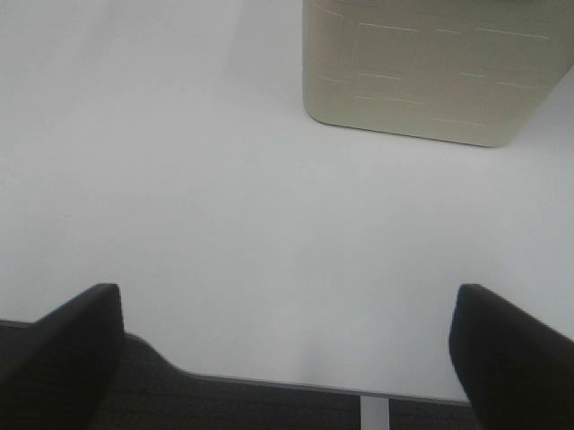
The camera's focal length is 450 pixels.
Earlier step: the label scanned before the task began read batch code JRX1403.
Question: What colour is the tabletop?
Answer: White or pale grey.

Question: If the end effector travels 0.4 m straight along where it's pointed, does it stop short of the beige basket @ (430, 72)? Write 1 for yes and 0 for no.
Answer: 0

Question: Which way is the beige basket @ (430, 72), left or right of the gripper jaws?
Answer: Right

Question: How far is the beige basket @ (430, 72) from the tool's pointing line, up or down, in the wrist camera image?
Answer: 0.044 m up

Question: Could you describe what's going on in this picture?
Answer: A camera looks down on a mostly bare, pale surface. A beige container with slotted sides stands near the top right, partly cut off by the edge of the photo. Two dark gripper fingers poke in from the bottom corners, and the area beyond the table's near edge is dark.

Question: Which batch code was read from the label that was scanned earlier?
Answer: JRX1403

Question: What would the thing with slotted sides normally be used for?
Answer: It looks like a basket or bin, which is normally used for holding and storing things.

